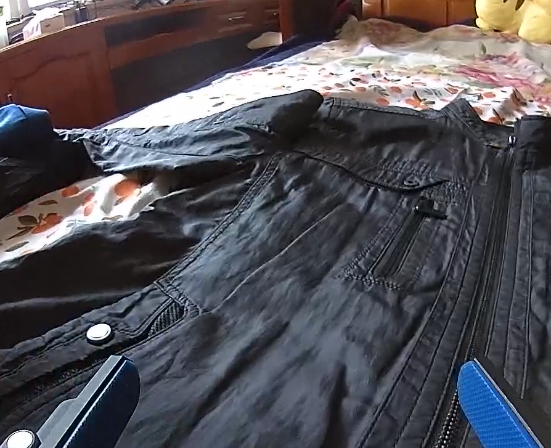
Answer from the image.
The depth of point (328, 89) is 61 cm.
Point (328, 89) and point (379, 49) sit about 53 cm from each other.
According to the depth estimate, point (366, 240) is 24 cm from the camera.
